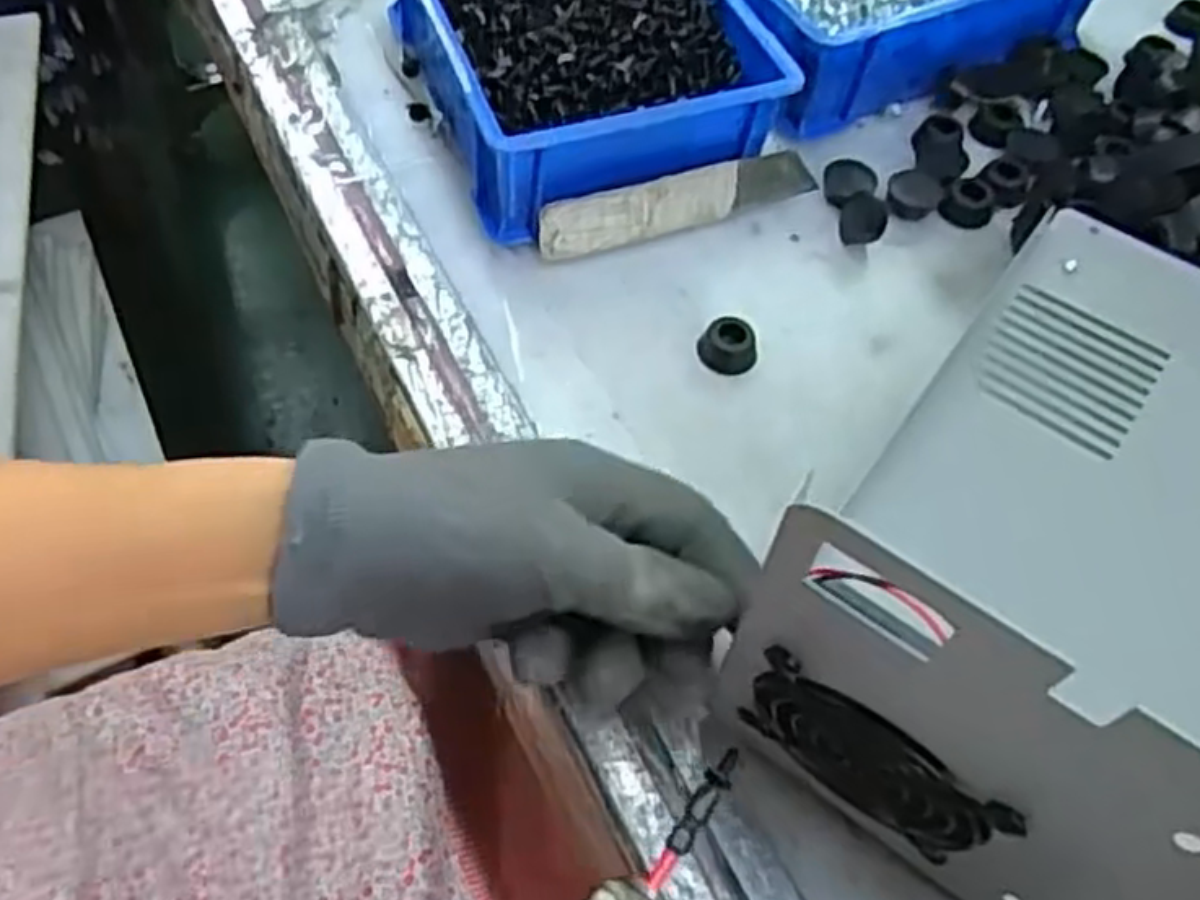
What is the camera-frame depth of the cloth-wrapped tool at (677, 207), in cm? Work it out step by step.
Edge pixels: (536, 240), (811, 171)
Physical size across the view ≈ 12.9 cm
Apparent size = √((811 − 536)² + (240 − 171)²) = 284 px
Focal length ≈ 1070 px
Depth = focal length × physical size / apparent size = 1070 × 12.9 / 284 = 48.6 cm
